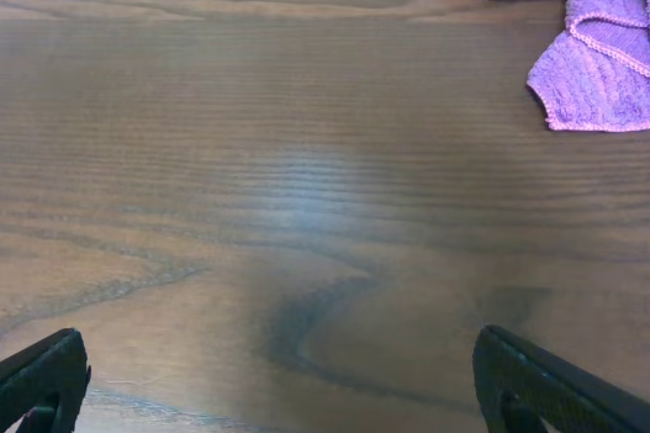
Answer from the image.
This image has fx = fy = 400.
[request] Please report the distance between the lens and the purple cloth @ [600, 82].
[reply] The depth is 22.3 cm.
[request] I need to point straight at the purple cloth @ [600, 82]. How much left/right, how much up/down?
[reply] 18.3 cm right and 4.5 cm up in the gripper's frame.
